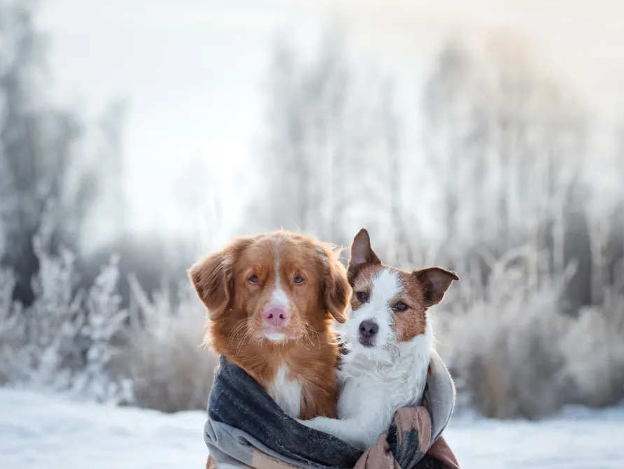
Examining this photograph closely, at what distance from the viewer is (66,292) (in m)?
9.48

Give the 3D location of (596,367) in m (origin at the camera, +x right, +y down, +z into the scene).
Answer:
(3.24, 1.51, 9.14)

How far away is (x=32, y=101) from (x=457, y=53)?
8240 millimetres

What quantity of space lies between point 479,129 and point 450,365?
8.67 metres

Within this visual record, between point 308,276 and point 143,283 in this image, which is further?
point 143,283

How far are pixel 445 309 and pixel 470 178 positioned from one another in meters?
6.84

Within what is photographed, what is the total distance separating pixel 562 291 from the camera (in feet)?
36.8

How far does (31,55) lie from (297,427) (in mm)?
11385

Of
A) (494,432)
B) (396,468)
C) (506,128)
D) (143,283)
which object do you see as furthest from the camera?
(506,128)

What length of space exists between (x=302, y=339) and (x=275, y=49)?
1349 centimetres

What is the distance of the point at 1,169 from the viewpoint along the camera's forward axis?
12.8m

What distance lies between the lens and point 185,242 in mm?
11481

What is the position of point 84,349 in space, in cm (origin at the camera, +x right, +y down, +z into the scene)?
(-299, 151, 1057)

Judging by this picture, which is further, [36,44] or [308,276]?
[36,44]

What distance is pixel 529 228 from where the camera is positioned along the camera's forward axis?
15.2 meters

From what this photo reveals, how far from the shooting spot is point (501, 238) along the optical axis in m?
15.6

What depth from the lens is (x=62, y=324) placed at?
378 inches

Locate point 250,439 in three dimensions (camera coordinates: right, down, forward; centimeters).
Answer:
(-24, 81, 316)

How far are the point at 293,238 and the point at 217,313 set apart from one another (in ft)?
1.53

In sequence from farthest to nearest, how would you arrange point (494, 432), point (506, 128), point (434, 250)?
point (506, 128) > point (434, 250) > point (494, 432)

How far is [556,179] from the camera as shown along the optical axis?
1570 centimetres

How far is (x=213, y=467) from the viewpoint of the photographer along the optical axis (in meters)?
3.30

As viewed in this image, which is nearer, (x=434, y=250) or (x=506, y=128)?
(x=434, y=250)
